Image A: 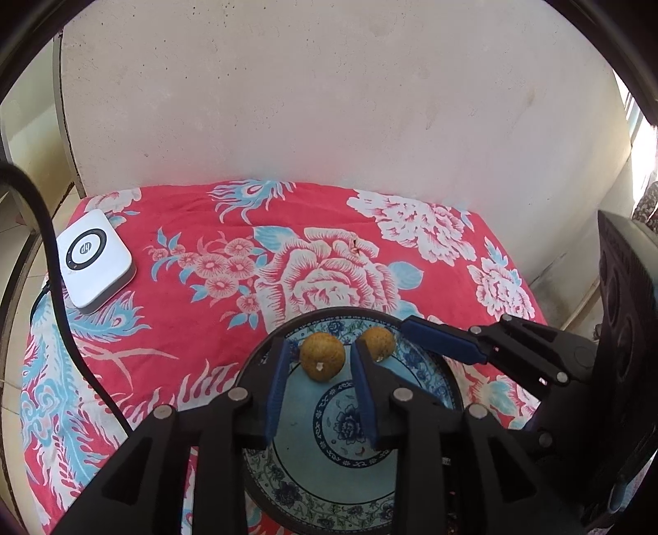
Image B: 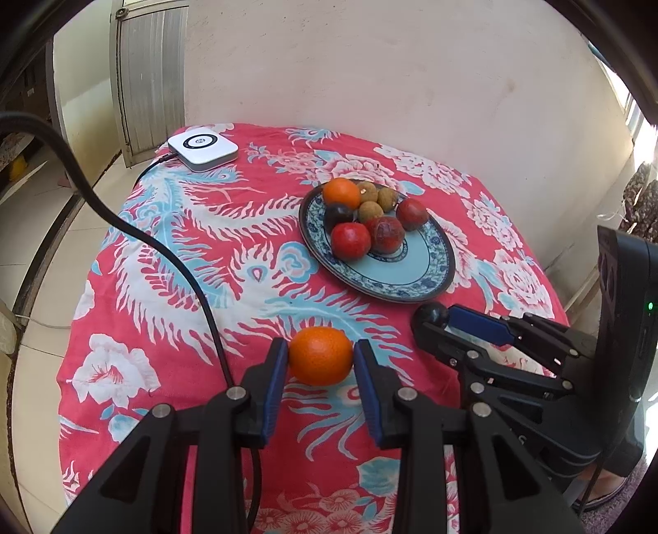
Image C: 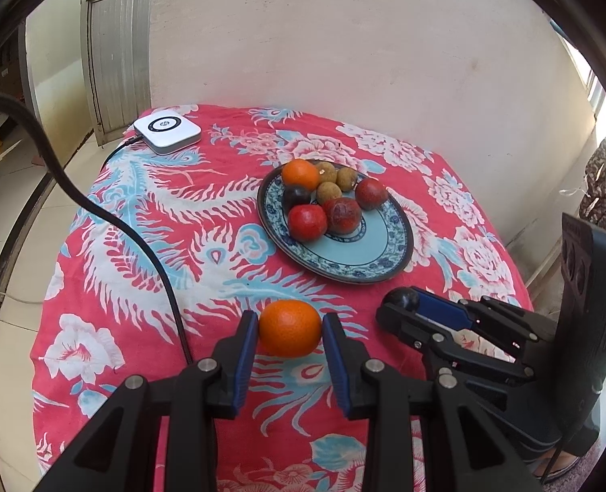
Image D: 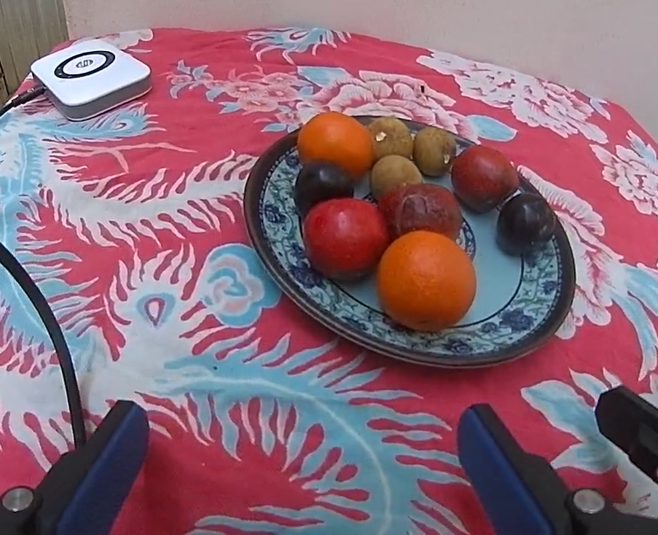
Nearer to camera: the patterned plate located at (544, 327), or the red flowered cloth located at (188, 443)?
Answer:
The red flowered cloth.
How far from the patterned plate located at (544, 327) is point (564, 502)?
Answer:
Approx. 98 mm.
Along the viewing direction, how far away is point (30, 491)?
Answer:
Approx. 64 mm.
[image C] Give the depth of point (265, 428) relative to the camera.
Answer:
Approx. 112 mm.
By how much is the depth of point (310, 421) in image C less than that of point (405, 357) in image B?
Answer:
42 mm.
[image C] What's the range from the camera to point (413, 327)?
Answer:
Approx. 133 mm.
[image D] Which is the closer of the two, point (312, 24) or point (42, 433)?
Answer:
Point (42, 433).
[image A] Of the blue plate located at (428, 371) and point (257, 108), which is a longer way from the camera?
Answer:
Point (257, 108).
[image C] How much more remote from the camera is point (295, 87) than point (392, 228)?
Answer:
Approx. 83 mm.
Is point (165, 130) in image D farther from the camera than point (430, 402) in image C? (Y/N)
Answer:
Y.
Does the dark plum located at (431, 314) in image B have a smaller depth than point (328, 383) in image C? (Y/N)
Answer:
N.
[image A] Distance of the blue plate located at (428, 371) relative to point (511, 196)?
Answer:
Approx. 387 mm.
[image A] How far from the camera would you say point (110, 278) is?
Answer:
Approx. 124 mm.
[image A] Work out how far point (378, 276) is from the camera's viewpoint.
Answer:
Approx. 210 mm.
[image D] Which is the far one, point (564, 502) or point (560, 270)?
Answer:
Point (560, 270).
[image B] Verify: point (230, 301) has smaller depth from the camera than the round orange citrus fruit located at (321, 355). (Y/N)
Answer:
N.
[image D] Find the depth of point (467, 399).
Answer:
Approx. 146 mm.
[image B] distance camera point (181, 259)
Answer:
Approx. 167 mm.
